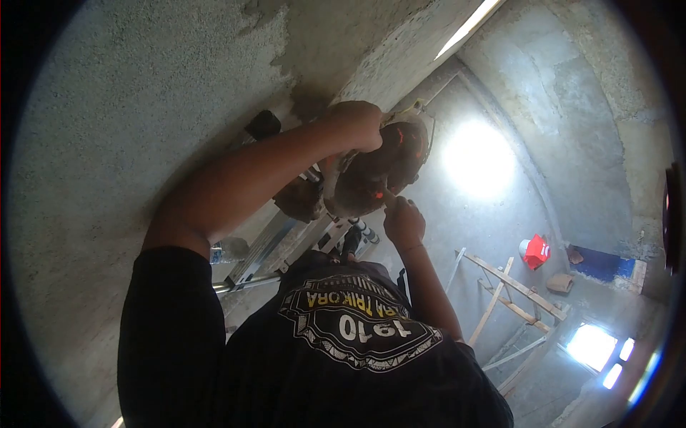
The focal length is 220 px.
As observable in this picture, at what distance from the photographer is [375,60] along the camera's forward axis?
0.44 m

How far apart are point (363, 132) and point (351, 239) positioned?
1009 mm

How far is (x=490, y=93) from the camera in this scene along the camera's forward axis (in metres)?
1.81

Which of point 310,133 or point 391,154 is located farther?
point 391,154

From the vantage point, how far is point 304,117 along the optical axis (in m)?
0.43

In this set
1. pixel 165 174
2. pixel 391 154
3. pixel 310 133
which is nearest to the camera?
pixel 165 174

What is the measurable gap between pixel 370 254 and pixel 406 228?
1.56 meters

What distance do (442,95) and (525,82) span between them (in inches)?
39.84

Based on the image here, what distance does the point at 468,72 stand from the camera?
1802mm

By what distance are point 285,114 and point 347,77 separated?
0.18 metres

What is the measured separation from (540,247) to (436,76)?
7.222ft

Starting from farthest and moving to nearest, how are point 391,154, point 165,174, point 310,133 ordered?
point 391,154 > point 310,133 > point 165,174

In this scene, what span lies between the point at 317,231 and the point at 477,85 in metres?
2.50

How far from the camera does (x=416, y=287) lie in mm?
407

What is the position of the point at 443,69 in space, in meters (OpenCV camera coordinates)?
(1.097, -1.628, 1.806)

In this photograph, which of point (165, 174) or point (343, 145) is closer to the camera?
point (165, 174)

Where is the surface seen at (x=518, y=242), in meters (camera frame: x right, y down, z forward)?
(2.223, 0.306, 2.129)

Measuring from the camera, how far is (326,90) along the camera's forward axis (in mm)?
399

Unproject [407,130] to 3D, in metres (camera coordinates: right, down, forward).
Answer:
(0.162, -0.219, 0.502)

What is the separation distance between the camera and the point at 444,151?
215.4 cm

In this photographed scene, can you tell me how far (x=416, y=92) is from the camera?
189.3 centimetres

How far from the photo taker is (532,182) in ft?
6.48
